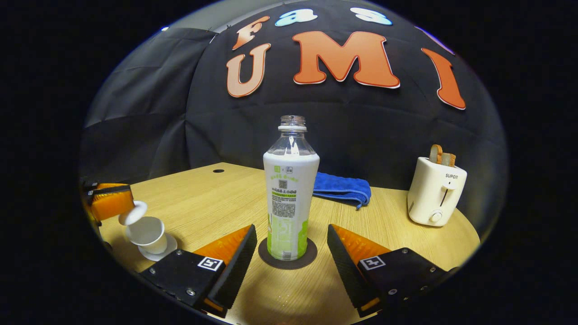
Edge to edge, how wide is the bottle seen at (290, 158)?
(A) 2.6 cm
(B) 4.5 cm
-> B
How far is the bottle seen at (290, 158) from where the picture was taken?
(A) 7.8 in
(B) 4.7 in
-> B
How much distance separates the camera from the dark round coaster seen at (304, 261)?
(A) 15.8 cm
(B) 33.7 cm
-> A
